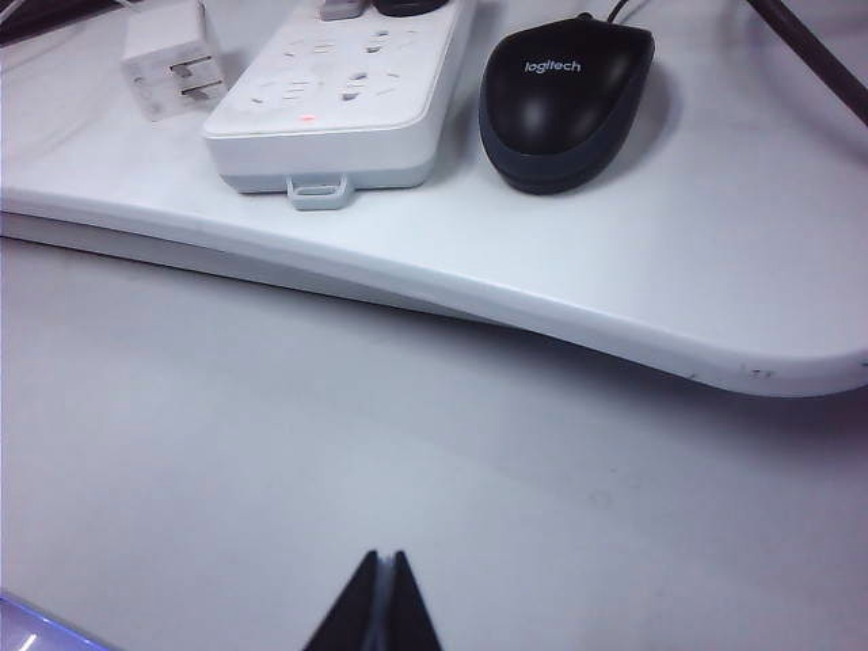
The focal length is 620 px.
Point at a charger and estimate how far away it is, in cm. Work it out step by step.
Location: (170, 64)
Edges: (122, 72), (211, 46)
Apparent span = √((211 - 122)² + (72 - 46)²) = 93 px
Real span ≈ 4.5 cm
Distance from the camera = focal length · real span / apparent span = 620 · 4.5 / 93 = 30.0 cm
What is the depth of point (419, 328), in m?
0.266
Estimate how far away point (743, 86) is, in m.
0.256
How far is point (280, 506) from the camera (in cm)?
21.7
